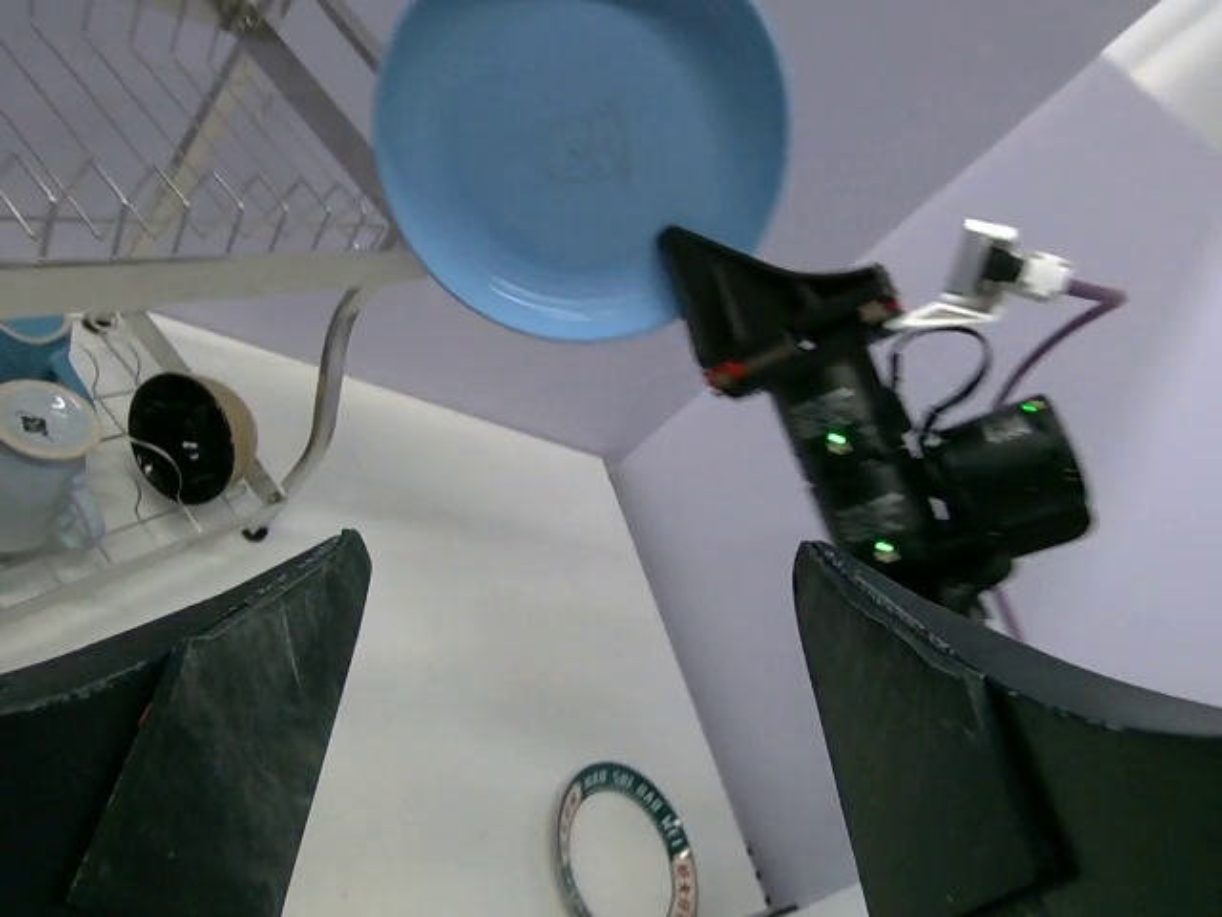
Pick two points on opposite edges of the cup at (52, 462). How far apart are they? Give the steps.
True size ≈ 11.7 cm
Endpoints: (52, 383), (52, 547)
Apparent size = 547 - 383 = 164 px
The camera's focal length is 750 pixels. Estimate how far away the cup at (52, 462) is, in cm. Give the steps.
Depth = focal length · true size / apparent size = 750 · 11.7 / 164 = 53.5 cm
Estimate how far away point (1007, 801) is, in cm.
7.0
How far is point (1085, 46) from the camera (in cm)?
88.8
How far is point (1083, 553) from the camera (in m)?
0.808
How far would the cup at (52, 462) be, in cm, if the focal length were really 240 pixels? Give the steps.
Depth = focal length · true size / apparent size = 240 · 11.7 / 164 = 17.1 cm
